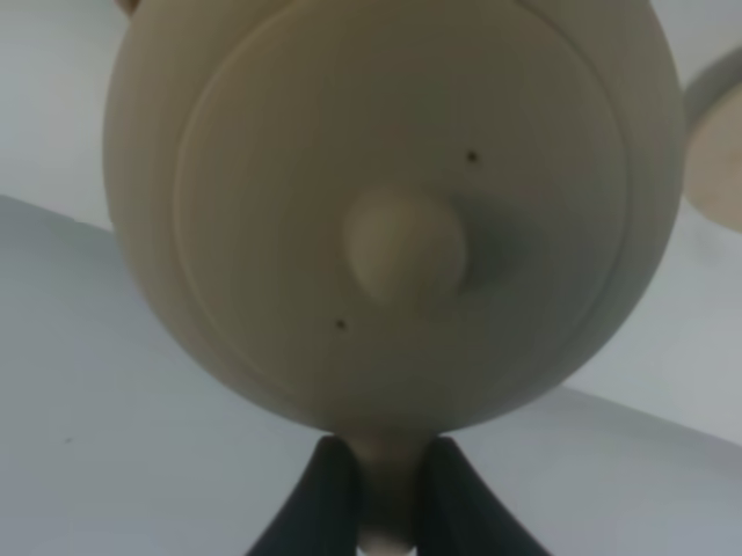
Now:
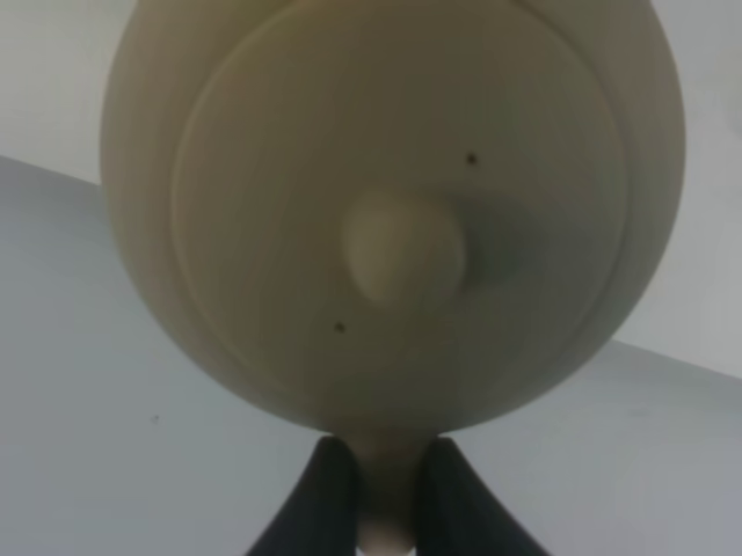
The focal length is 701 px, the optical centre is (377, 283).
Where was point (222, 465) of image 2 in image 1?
[133, 492]
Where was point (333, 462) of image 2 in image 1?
on the gripper
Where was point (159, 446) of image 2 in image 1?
[68, 471]
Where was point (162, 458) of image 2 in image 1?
[71, 483]
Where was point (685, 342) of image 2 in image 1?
[593, 377]
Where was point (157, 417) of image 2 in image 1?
[67, 441]
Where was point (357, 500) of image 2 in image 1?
on the gripper
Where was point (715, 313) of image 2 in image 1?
[620, 350]
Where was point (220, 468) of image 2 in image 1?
[132, 495]
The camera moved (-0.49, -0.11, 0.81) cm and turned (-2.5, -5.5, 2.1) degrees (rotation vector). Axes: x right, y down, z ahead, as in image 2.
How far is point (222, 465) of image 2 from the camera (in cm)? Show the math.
Same point in image 1: (133, 492)
Lens distortion: small
Without the rotation = (133, 492) rotated by (2.5, 5.5, -2.1) degrees = (216, 461)
Disparity in x = 216 - 222 = -6 px, too small to triangulate
Depth ≈ 42.0 cm
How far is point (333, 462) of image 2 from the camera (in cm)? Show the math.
Same point in image 1: it moves with the camera, so can't triangulate
Depth ≈ 10.7 cm
